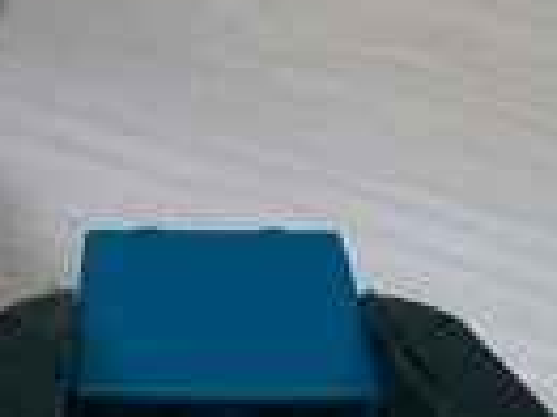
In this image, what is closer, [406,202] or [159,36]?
[406,202]

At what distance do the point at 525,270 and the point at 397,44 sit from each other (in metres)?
0.088

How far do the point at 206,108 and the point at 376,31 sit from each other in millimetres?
66

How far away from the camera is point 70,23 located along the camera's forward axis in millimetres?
314

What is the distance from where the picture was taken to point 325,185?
29.4cm

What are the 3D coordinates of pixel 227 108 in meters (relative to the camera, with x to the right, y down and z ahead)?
(-0.018, -0.032, 0.304)

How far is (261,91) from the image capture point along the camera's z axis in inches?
12.17

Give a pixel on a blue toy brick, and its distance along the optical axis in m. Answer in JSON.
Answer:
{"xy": [218, 406], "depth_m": 0.090}

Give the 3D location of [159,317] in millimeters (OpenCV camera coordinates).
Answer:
(-12, 11, 94)

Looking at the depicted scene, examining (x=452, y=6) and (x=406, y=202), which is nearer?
(x=406, y=202)

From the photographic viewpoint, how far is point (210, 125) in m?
0.300

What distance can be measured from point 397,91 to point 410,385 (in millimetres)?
239

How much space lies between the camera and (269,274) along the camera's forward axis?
102 mm

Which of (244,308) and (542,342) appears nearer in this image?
(244,308)

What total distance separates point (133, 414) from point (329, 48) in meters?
0.245

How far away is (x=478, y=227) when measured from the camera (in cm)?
29.3

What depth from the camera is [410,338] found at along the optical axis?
8.9 cm

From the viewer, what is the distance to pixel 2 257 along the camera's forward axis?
268mm
